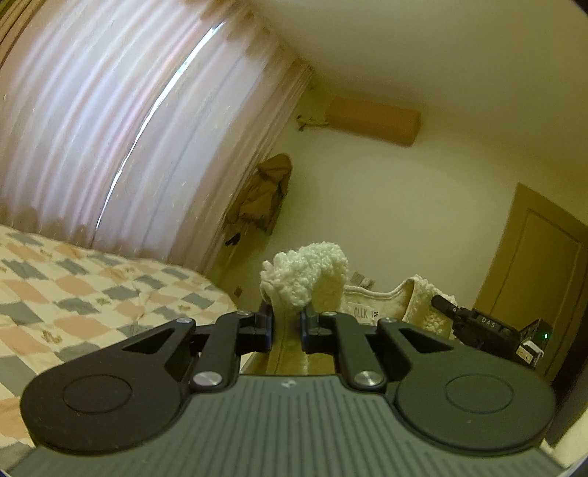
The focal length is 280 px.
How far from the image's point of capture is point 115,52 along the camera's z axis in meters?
1.18

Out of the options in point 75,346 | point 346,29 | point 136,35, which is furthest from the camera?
point 346,29

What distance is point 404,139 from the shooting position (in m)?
2.20

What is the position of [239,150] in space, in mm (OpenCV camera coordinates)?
(-425, -706, 2244)

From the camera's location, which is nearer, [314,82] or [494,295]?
[494,295]

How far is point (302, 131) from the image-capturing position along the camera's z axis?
9.122ft

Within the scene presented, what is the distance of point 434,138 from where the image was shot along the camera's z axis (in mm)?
2080

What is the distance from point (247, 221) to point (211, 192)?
378 mm

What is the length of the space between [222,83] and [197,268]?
1569mm

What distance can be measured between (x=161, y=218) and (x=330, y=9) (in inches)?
80.87

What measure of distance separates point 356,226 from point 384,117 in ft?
3.56

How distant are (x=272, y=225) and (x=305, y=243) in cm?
33.4

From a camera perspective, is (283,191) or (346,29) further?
(283,191)

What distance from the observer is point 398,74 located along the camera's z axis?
1.92 m

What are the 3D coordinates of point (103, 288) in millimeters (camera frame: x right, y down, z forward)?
(-793, 236, 957)

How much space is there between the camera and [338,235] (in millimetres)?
2266

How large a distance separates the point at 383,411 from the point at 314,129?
291.0 centimetres

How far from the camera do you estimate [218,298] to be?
1.58 meters

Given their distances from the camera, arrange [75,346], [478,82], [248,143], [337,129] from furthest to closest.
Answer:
[337,129] > [248,143] > [478,82] > [75,346]

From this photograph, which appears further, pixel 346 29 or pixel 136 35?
pixel 346 29

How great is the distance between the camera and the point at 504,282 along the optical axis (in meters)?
1.26

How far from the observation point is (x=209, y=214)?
223.3 centimetres

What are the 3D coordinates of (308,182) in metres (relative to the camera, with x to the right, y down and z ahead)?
(0.177, -0.480, 2.560)
